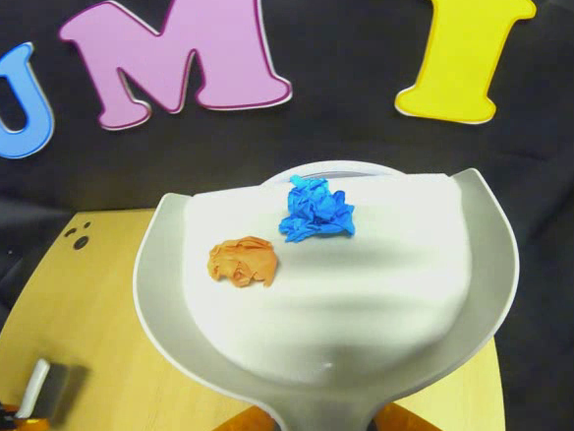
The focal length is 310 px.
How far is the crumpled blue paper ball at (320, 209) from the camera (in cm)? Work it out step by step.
Actual size ≈ 4.0 cm
Opposite edges: (287, 209), (353, 209)
Size in the image = 353 - 287 = 66 px
Depth = focal length · actual size / size in the image = 310 · 4.0 / 66 = 18.8 cm
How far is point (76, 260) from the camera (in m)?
0.556
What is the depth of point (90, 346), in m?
0.418
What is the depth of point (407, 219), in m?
0.179
